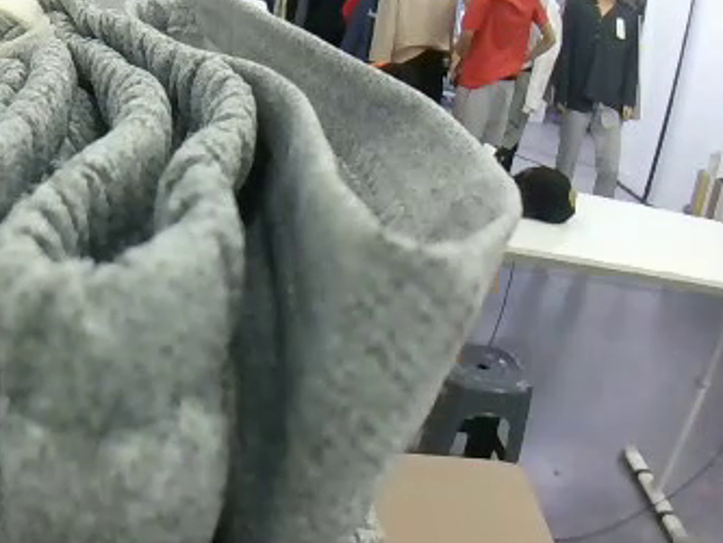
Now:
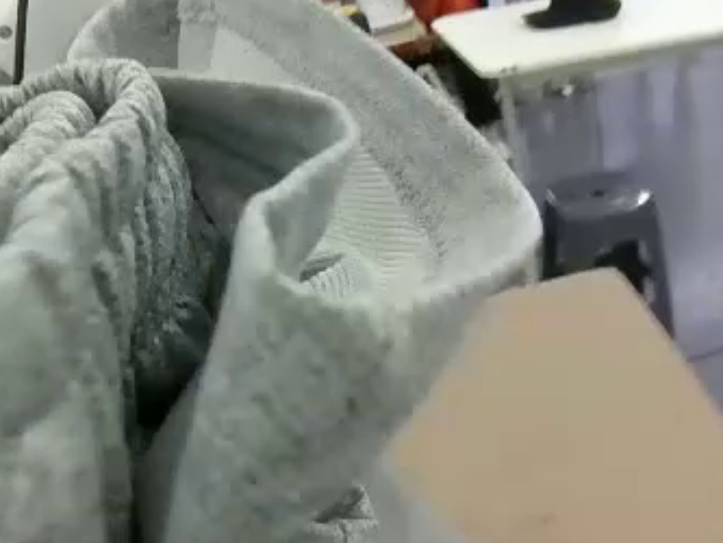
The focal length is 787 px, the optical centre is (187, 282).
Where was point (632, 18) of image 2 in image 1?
[581, 229]
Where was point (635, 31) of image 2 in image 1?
[579, 243]
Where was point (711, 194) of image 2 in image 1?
[577, 395]
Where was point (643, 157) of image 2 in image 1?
[526, 339]
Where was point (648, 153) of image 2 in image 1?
[531, 336]
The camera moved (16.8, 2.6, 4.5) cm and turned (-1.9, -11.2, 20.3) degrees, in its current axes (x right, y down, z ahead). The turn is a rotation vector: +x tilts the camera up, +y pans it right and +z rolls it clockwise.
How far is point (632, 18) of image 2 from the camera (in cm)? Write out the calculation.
Match in image 1: (581, 229)
Lens distortion: too large to triangulate
Estimated depth ≈ 152.7 cm
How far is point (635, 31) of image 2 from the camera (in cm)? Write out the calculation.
Match in image 1: (579, 243)
Lens distortion: too large to triangulate
Estimated depth ≈ 143.3 cm
